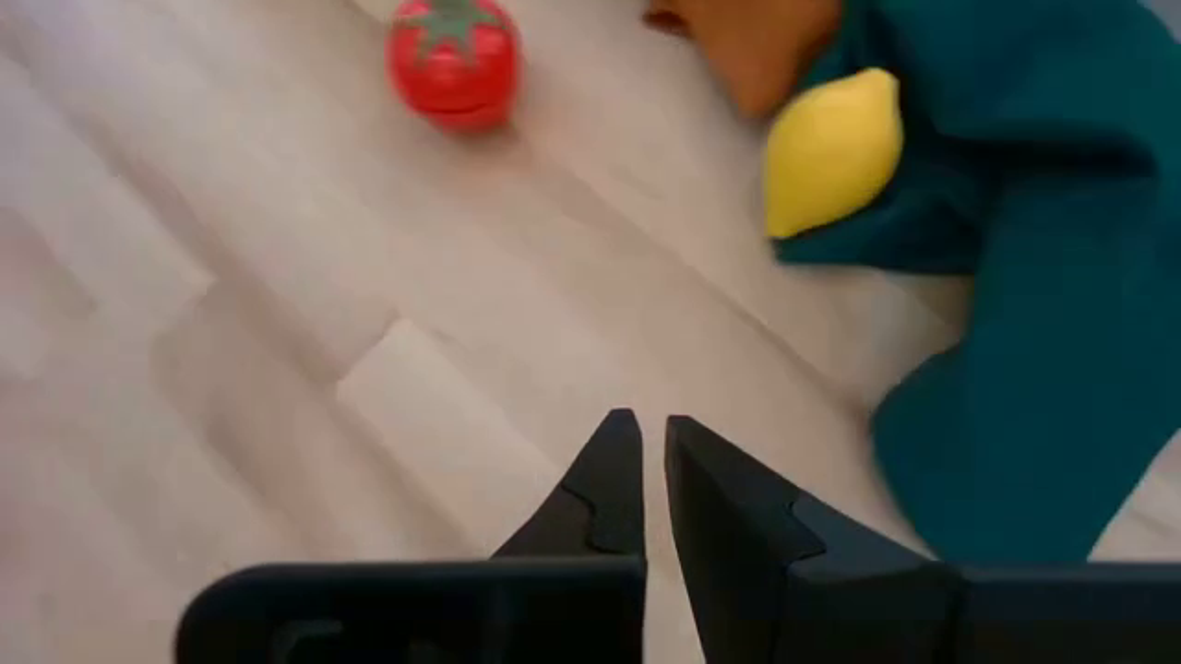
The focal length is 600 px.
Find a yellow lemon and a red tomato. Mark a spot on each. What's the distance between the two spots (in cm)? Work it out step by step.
Yellow lemon: pixel (835, 144), depth ≈ 20.2 cm
Red tomato: pixel (453, 56), depth ≈ 22.3 cm
Gap across the image ≈ 14.0 cm
Depth gap = 22.3 − 20.2 = 2.1 cm
Distance = √(gap across the image² + depth gap²) = √(14.0² + 2.1²) = 14.2 cm
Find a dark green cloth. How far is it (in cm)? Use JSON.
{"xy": [1026, 425], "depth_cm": 19.1}
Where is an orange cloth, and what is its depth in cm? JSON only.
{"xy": [761, 37], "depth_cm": 23.1}
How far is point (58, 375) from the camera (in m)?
0.27
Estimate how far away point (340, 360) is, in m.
0.25
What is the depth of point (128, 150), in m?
0.29
